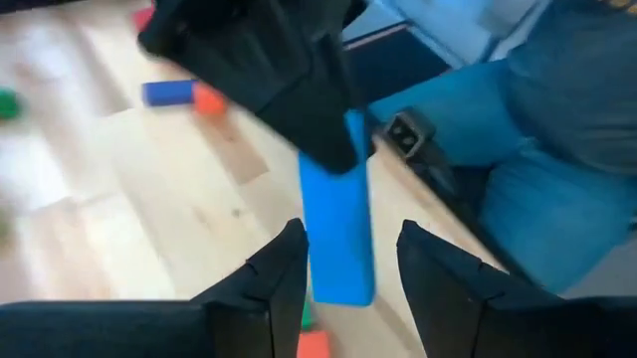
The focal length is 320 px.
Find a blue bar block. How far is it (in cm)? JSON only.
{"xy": [334, 193], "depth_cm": 12.2}
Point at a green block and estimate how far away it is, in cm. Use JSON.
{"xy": [10, 102], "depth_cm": 32.0}
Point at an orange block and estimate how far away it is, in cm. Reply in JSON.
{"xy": [313, 339], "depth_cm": 26.0}
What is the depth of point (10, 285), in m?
0.254
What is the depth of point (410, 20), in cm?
211.0
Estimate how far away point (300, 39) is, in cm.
10.1
